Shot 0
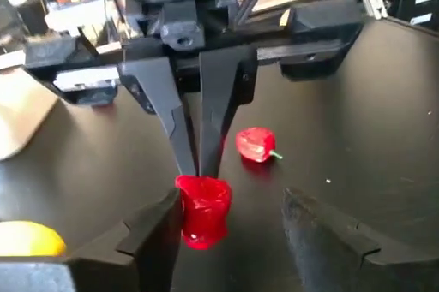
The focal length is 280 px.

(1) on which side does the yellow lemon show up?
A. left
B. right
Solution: A
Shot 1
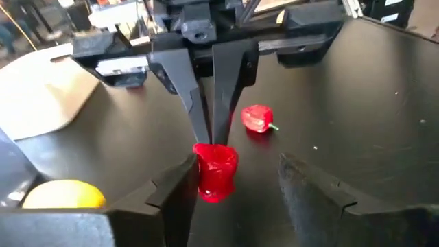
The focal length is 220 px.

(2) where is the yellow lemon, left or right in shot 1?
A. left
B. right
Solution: A
